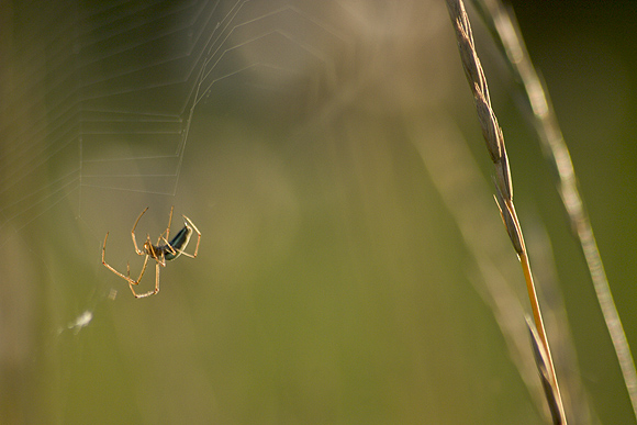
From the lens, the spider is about 80 millimetres away.
